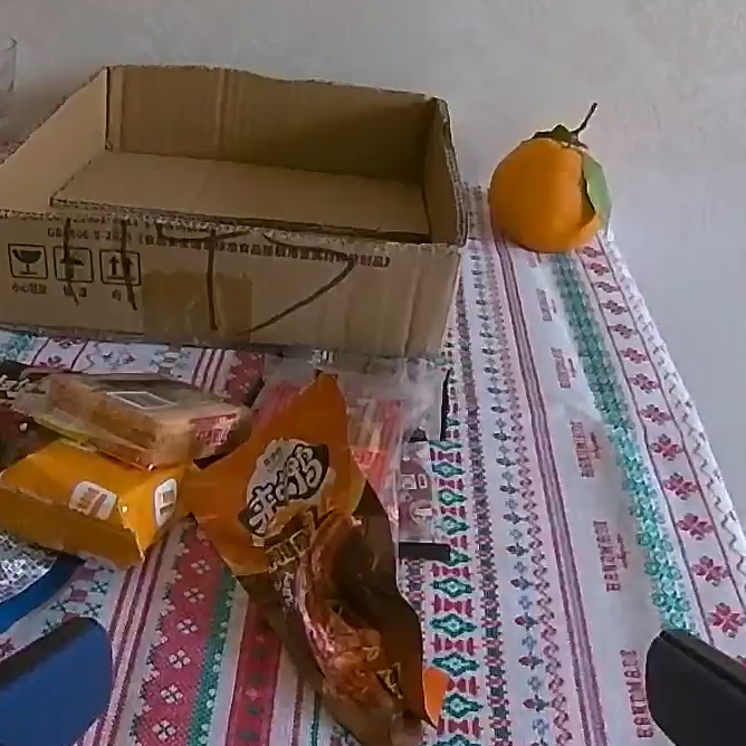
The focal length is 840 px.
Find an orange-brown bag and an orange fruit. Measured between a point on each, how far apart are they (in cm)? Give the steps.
Orange-brown bag: at (288, 506), depth: about 30.2 cm
Orange fruit: at (550, 188), depth: about 53.8 cm
Offset in the image plane: about 24.3 cm
Depth offset = 53.8 - 30.2 = 23.6 cm
Distance = sqrt(offset in the image plane^2 + depth offset^2) = sqrt(24.3^2 + 23.6^2) = 33.9 cm
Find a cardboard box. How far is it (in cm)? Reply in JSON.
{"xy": [270, 168], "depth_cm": 59.6}
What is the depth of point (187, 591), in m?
0.296
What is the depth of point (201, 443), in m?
0.320
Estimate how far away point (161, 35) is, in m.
0.561
